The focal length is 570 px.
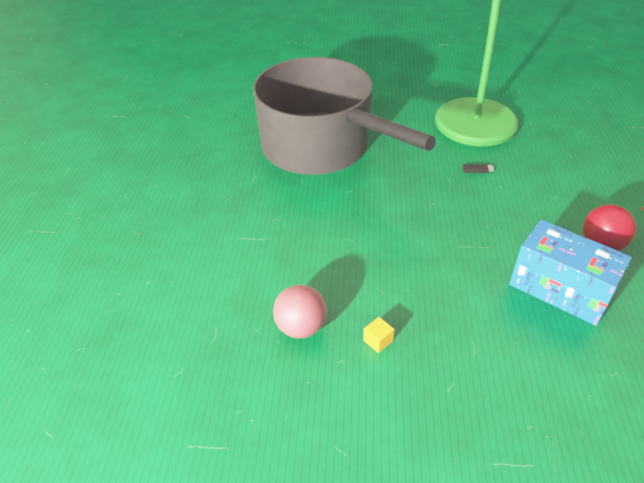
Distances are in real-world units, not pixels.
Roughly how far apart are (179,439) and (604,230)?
61.6cm

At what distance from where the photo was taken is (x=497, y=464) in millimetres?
606

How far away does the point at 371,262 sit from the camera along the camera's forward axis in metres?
0.821

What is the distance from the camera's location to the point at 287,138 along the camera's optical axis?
3.044ft

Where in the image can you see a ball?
(610,226)

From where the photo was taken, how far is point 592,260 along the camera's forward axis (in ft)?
2.339

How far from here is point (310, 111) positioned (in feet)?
3.616

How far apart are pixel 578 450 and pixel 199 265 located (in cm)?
53.6

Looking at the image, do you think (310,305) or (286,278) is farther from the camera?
(286,278)

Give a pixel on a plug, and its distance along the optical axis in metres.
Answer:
[477,168], 0.963 metres

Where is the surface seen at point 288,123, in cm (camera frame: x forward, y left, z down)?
(90.6, 5.3, -18.8)

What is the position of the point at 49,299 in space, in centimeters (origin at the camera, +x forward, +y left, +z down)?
(78.3, 37.5, 7.9)

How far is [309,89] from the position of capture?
1.071 metres

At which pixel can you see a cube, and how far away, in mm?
(378, 334), 698 mm

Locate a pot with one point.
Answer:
[323, 133]

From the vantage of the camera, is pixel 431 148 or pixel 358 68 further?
pixel 358 68

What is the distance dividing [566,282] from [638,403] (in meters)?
0.160

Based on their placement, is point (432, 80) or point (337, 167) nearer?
point (337, 167)

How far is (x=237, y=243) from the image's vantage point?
2.803ft

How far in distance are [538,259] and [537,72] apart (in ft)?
2.101

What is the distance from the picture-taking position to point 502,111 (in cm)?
106.8
